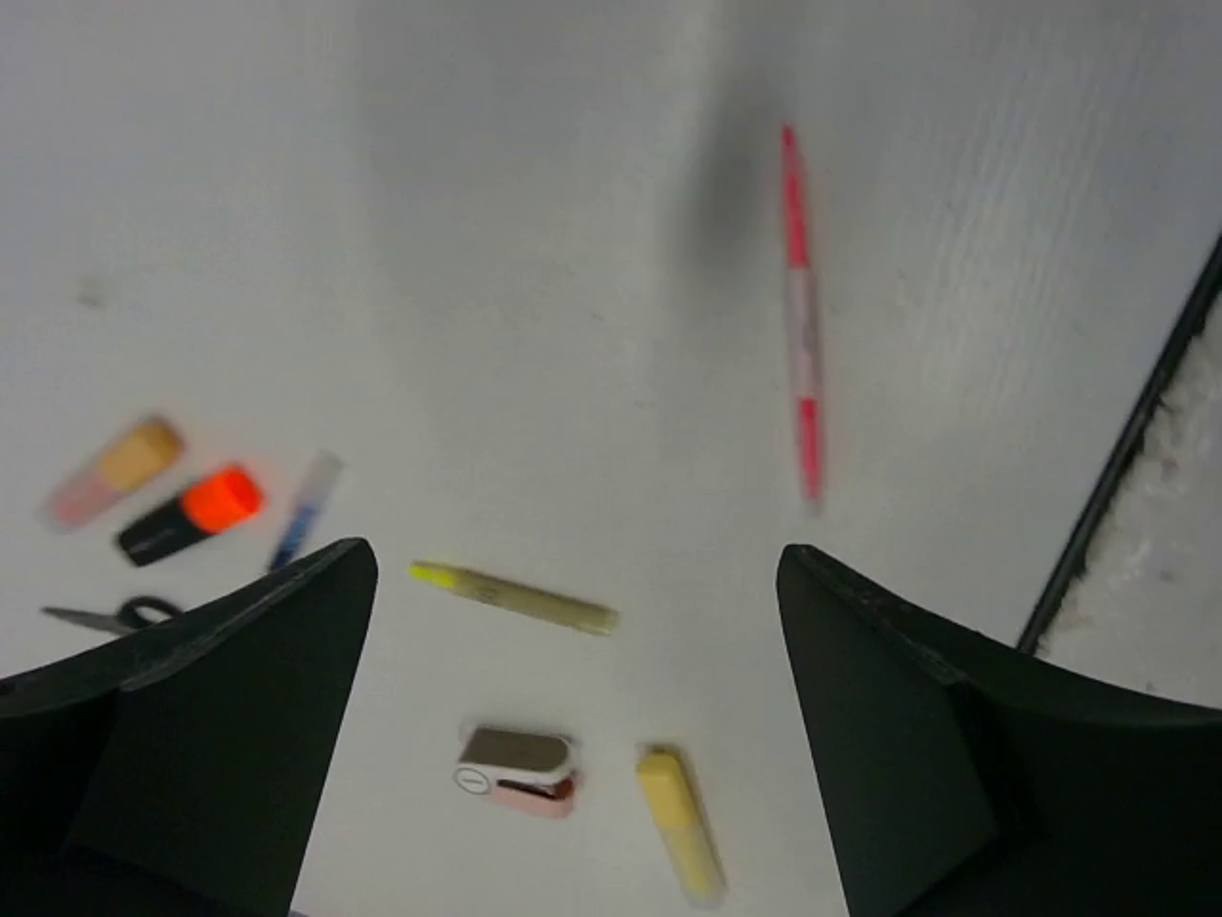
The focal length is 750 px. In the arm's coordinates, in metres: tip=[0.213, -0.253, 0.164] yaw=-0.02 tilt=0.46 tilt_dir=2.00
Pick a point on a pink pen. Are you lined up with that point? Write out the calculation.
Pink pen: at (799, 285)
Going straight down, the gripper lands at: (676, 333)
Error right in the picture ≈ 0.043 m
Error up in the picture ≈ 0.021 m
Picture right, in the arm's axes = (cos(yaw), sin(yaw)) = (cos(-0.02), sin(-0.02)) = (1.000, -0.020)
Picture up, in the arm's axes = (-sin(yaw), cos(yaw)) = (0.020, 1.000)
Move = error right × picture right + error up × picture up = 0.043 × (1.000, -0.020) + 0.021 × (0.020, 1.000) = (0.043, 0.020) m
Goal = tip + move = (0.213, -0.253) + (0.043, 0.020) = (0.256, -0.233) m
Length of the move = √(0.043² + 0.020²) = 0.047 m
Lined up (within 0.02 m)? 0.047 ≥ 0.02, so no
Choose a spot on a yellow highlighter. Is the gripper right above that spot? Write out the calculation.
Yellow highlighter: at (569, 612)
Going straight down, the gripper lands at: (676, 333)
Error right in the picture ≈ -0.046 m
Error up in the picture ≈ -0.141 m
Picture right, in the arm's axes = (cos(yaw), sin(yaw)) = (cos(-0.02), sin(-0.02)) = (1.000, -0.020)
Picture up, in the arm's axes = (-sin(yaw), cos(yaw)) = (0.020, 1.000)
Move = error right × picture right + error up × picture up = -0.046 × (1.000, -0.020) + (-0.141) × (0.020, 1.000) = (-0.049, -0.140) m
Goal = tip + move = (0.213, -0.253) + (-0.049, -0.140) = (0.164, -0.393) m
Length of the move = √((-0.049)² + (-0.140)²) = 0.148 m
Lined up (within 0.02 m)? 0.148 ≥ 0.02, so no
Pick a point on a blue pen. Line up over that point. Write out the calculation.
Blue pen: at (325, 469)
Going straight down, the gripper lands at: (676, 333)
Error right in the picture ≈ -0.165 m
Error up in the picture ≈ -0.078 m
Picture right, in the arm's axes = (cos(yaw), sin(yaw)) = (cos(-0.02), sin(-0.02)) = (1.000, -0.020)
Picture up, in the arm's axes = (-sin(yaw), cos(yaw)) = (0.020, 1.000)
Move = error right × picture right + error up × picture up = -0.165 × (1.000, -0.020) + (-0.078) × (0.020, 1.000) = (-0.167, -0.075) m
Goal = tip + move = (0.213, -0.253) + (-0.167, -0.075) = (0.046, -0.328) m
Length of the move = √((-0.167)² + (-0.075)²) = 0.183 m
Lined up to begin with (within 0.02 m)? 0.183 ≥ 0.02, so no
